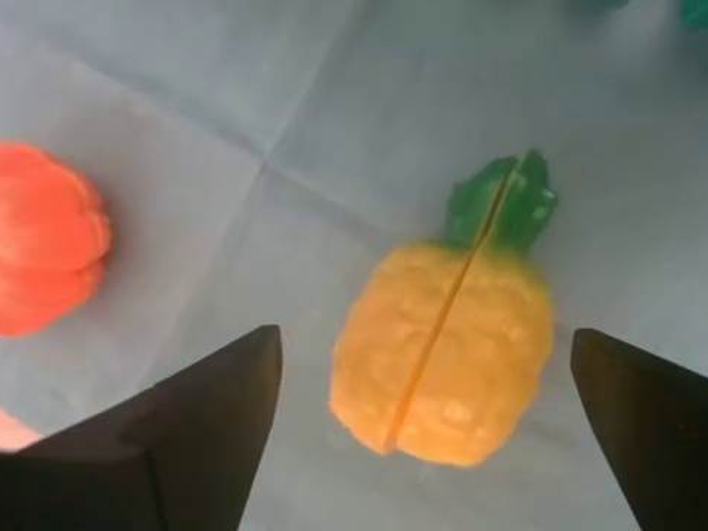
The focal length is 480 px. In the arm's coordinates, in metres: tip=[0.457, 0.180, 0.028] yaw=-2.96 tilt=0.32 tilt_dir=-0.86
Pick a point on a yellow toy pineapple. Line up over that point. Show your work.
Yellow toy pineapple: at (446, 354)
Spot straight below the gripper: (438, 344)
Offset right in the picture ≈ 0.003 m
Offset up in the picture ≈ -0.001 m
Picture right, in the arm's axes = (cos(yaw), sin(yaw)) = (cos(-2.96), sin(-2.96)) = (-0.984, -0.181)
Picture up, in the arm's axes = (-sin(yaw), cos(yaw)) = (0.181, -0.984)
Move = offset right * picture right + offset up * picture up = 0.003 * (-0.984, -0.181) + (-0.001) * (0.181, -0.984) = (-0.003, 0.000) m
New position = tip + move = (0.457, 0.180) + (-0.003, 0.000) = (0.454, 0.180) m
Length of the move = sqrt((-0.003)^2 + 0.000^2) = 0.003 m
Lined up before moving (within 0.02 m)? 0.003 < 0.02, so yes
